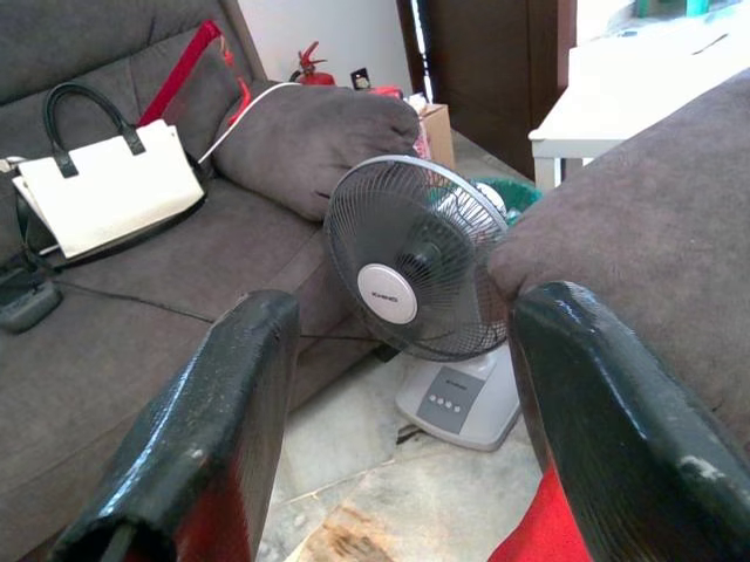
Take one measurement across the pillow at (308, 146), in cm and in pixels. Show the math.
True span ≈ 31.4 cm
Edge pixels: (250, 189), (378, 96)
Span in the image = sqrt((378 - 250)^2 + (189 - 96)^2) = 158 px
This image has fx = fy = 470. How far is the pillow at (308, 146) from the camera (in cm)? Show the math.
Distance = focal length * true span / span in the image = 470 * 31.4 / 158 = 93.4 cm
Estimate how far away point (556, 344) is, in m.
0.084
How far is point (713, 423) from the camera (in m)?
0.060
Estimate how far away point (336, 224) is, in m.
0.725
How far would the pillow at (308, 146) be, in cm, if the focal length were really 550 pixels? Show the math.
Distance = focal length * true span / span in the image = 550 * 31.4 / 158 = 109.3 cm
